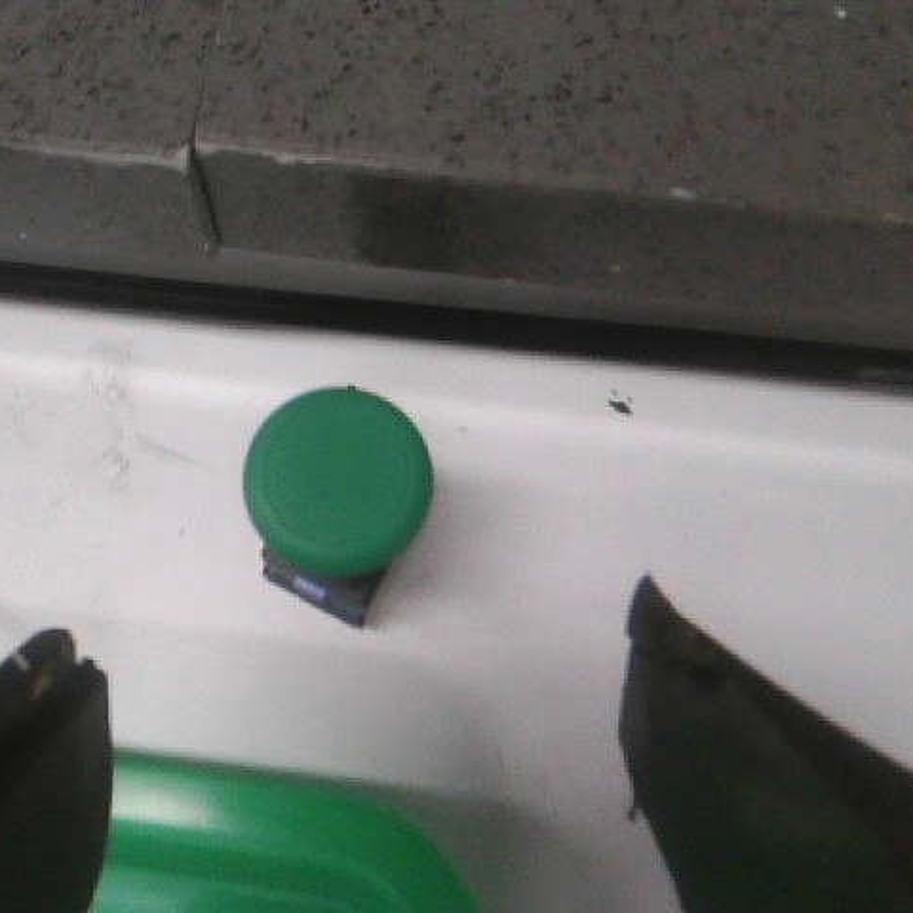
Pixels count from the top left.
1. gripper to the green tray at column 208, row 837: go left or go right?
left
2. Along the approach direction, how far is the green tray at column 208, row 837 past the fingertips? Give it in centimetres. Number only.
6.1
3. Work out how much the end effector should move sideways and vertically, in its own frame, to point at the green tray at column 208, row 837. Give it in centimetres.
3.2 to the left; 8.1 down
